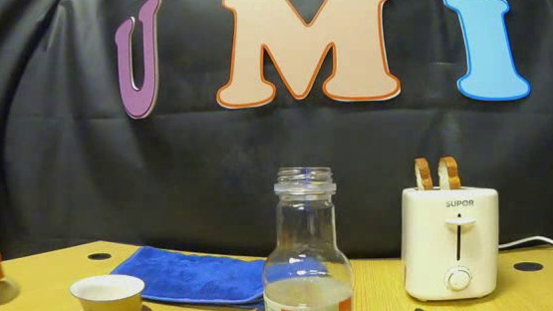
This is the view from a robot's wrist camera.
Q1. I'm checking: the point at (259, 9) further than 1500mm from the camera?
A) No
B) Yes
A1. A

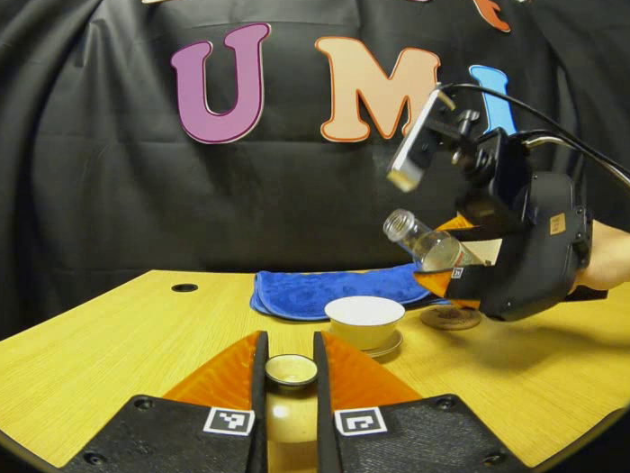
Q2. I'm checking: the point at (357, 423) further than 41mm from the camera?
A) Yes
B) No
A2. A

